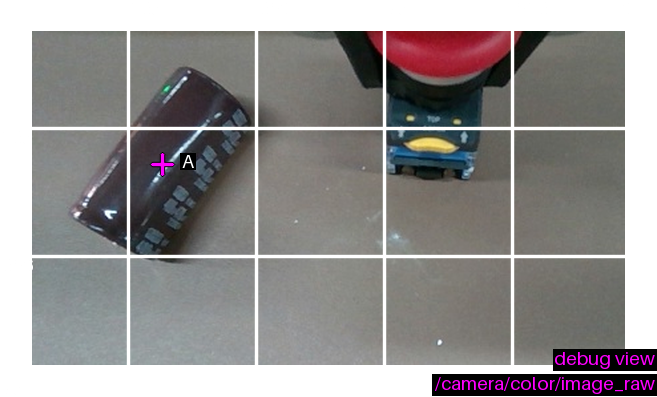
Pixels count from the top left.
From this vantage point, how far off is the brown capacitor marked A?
16.5 cm.
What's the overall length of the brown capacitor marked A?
6.1 cm.
